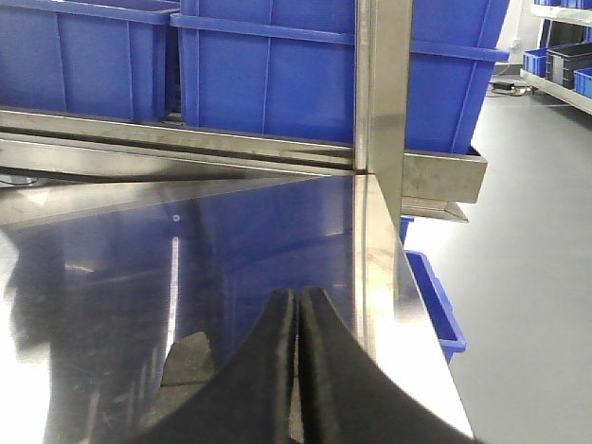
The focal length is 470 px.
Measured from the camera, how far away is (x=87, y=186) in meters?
0.62

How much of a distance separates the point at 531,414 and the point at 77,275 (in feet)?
3.95

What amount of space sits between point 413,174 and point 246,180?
0.24m

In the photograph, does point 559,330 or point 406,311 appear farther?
point 559,330

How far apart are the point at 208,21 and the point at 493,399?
1158 millimetres

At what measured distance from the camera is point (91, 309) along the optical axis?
376 millimetres

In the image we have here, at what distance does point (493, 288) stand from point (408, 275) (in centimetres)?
141.3

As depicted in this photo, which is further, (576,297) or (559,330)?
(576,297)

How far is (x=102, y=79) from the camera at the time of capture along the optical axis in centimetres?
67.4

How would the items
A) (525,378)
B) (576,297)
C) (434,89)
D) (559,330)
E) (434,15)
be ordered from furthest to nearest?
(576,297), (559,330), (525,378), (434,89), (434,15)

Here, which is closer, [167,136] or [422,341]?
[422,341]

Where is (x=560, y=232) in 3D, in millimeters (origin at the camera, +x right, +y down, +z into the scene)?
(1129, 44, 2020)

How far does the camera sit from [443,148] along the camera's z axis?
0.71 metres

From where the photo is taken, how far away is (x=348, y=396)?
7.1 cm

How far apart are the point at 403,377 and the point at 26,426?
22.7 cm

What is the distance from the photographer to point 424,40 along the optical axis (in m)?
0.64

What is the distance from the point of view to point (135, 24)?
63.7cm

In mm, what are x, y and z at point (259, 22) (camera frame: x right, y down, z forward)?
(-51, -274, 634)

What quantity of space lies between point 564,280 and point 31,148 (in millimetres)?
1738

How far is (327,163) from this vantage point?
670 mm

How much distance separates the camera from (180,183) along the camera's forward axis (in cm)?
61.9

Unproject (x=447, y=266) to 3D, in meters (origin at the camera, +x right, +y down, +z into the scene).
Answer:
(0.577, 0.170, 1.797)

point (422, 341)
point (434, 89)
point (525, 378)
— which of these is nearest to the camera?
point (422, 341)
